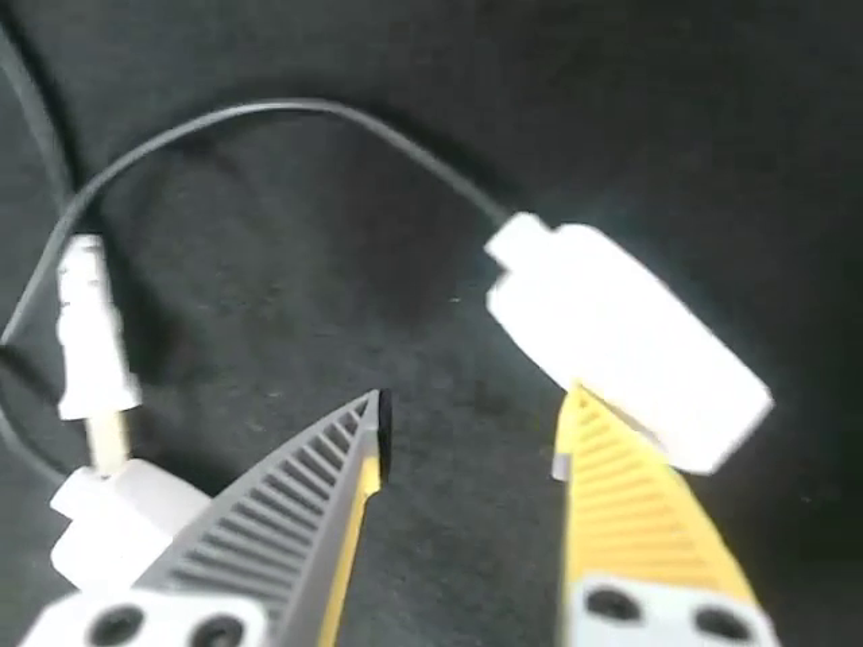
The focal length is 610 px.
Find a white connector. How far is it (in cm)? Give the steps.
Location: (103, 390)
Opposite edges: (96, 236), (100, 473)
Span in pixels = sqrt((100 - 96)^2 + (473 - 236)^2) = 237 px
True span ≈ 5.3 cm
Depth = focal length * true span / span in pixels = 610 * 5.3 / 237 = 13.6 cm
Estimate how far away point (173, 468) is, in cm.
15.7
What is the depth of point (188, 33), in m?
0.128
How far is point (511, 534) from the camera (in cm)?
15.5
